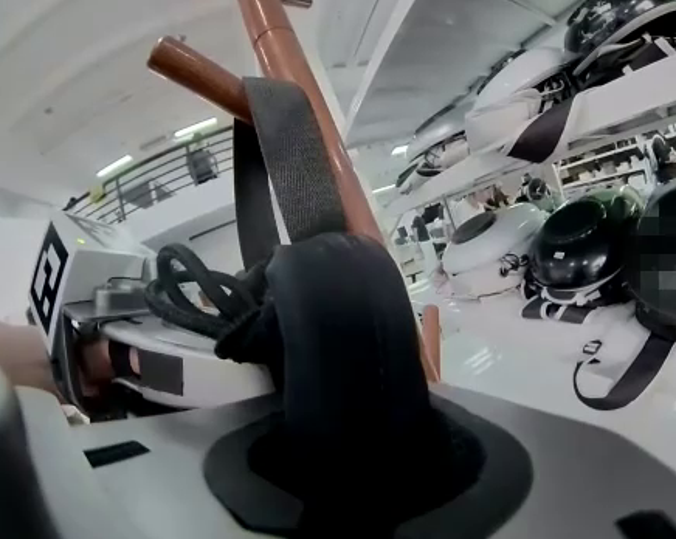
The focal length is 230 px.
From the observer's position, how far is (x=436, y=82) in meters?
0.768

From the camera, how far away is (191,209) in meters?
3.724

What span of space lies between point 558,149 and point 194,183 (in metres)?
4.872

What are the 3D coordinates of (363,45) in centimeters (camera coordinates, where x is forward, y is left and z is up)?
(159.6, -16.8, 198.3)

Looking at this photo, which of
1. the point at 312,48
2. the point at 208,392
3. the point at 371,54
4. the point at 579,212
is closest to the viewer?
the point at 208,392

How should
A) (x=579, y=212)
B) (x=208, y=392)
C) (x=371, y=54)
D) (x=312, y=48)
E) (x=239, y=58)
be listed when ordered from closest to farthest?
(x=208, y=392)
(x=579, y=212)
(x=312, y=48)
(x=371, y=54)
(x=239, y=58)

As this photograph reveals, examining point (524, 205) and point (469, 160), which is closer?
point (469, 160)

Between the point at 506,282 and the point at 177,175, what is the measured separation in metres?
5.168

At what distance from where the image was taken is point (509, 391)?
14.52 inches

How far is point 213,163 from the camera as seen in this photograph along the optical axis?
395.3cm

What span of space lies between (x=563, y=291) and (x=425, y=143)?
2.033 feet

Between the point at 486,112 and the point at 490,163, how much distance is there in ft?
0.346

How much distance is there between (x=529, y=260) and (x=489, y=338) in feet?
1.064

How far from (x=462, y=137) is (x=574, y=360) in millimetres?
698

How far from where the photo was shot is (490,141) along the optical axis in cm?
30.3

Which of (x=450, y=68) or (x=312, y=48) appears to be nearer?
(x=450, y=68)

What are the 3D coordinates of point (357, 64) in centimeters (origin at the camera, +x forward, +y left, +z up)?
(186.1, -13.6, 201.5)

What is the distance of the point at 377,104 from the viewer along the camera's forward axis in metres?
0.822

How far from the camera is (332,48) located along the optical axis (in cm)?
157.4

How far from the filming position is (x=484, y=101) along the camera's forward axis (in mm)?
430

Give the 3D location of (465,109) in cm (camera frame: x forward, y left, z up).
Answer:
(64.1, -42.8, 55.8)

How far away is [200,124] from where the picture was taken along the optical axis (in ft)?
14.485

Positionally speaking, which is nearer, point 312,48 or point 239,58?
point 312,48
